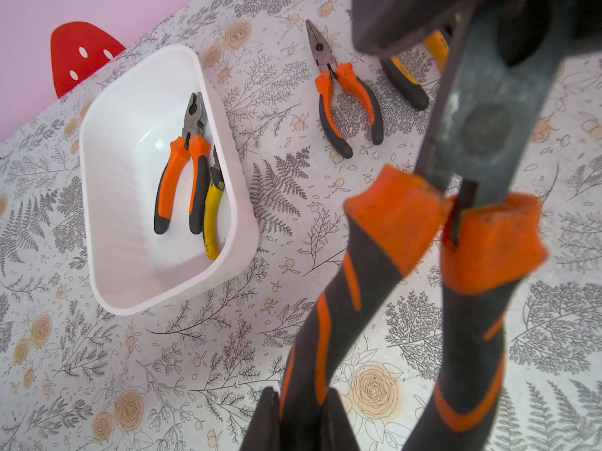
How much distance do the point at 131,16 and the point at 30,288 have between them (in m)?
0.385

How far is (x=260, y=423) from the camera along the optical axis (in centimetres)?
6.7

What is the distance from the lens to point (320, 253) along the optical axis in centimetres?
24.8

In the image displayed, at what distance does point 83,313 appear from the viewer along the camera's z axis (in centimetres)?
33.3

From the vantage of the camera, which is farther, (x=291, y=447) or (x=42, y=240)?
(x=42, y=240)

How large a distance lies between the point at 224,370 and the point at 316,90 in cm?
27.5

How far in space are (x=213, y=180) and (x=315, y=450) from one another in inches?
10.38

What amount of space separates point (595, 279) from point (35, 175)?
26.05 inches

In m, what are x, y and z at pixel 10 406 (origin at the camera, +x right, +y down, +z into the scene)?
(-0.362, 0.212, 0.340)

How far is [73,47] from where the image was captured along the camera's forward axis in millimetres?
434

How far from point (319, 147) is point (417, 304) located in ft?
0.531

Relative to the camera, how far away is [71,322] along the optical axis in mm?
336

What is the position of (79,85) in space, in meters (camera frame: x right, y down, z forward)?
(-0.342, -0.202, 0.449)

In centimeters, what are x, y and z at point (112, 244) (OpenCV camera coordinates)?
(-19.3, 1.9, 28.7)

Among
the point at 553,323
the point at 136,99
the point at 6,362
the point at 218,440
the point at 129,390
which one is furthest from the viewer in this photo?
the point at 6,362

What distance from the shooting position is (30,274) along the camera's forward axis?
383 millimetres

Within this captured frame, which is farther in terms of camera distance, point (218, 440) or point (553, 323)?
point (218, 440)

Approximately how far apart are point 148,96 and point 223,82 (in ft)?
0.276

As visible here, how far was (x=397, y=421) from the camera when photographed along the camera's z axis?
19.8 centimetres

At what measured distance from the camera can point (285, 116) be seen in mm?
295

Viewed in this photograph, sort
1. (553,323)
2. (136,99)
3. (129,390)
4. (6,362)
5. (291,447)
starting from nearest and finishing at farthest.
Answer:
(291,447) < (553,323) < (129,390) < (136,99) < (6,362)

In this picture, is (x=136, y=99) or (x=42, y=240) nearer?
(x=136, y=99)

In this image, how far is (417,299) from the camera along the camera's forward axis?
21.2cm
